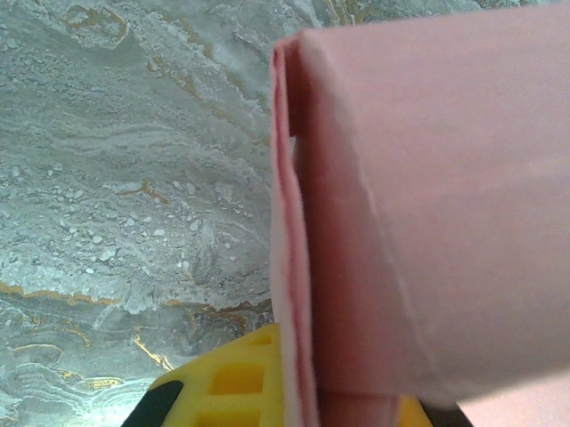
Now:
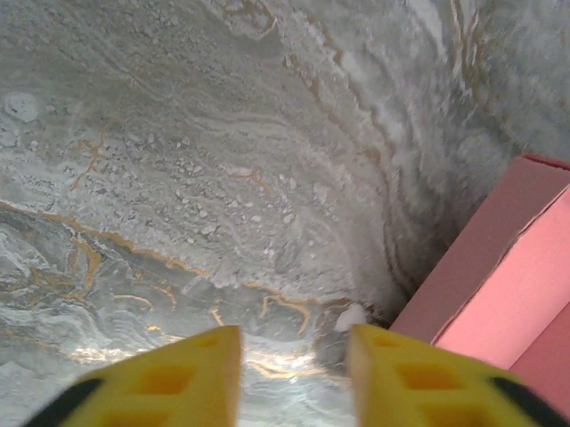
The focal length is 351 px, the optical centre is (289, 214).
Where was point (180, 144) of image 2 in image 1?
[52, 171]
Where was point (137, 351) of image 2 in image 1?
[56, 404]
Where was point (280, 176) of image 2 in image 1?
[175, 183]
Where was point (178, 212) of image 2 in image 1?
[67, 243]
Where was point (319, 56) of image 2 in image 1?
[186, 53]
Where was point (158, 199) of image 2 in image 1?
[41, 234]
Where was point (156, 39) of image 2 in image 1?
out of view
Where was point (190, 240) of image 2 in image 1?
[89, 270]
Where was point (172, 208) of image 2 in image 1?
[59, 241]
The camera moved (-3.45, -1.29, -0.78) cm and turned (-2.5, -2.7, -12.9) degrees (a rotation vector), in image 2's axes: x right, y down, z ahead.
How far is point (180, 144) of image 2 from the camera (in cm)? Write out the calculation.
In image 1: (52, 171)
Lens distortion: small
With the camera's turn undone = (52, 171) rotated by (2.5, 2.7, 12.9) degrees = (90, 108)
Shift in x = 90 - 180 = -90 px
Pixels from centre = 90 - 289 = -199 px
Depth = (focal length * move right - pixels from centre * move ahead) / shift = (351 * (-3.45) - (-199) * (-0.78)) / (-90) = (-1210.95 - 155.22) / (-90) = -1366.17 / (-90) = 15.2 cm
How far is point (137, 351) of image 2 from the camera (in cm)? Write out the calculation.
In image 1: (56, 404)
Lens distortion: small
With the camera's turn undone = (56, 404) rotated by (2.5, 2.7, 12.9) degrees = (50, 328)
Shift in x = 50 - 137 = -87 px
Pixels from centre = 50 - 289 = -239 px
Depth = (focal length * move right - pixels from centre * move ahead) / shift = (351 * (-3.45) - (-239) * (-0.78)) / (-87) = (-1210.95 - 186.42) / (-87) = -1397.37 / (-87) = 16.1 cm
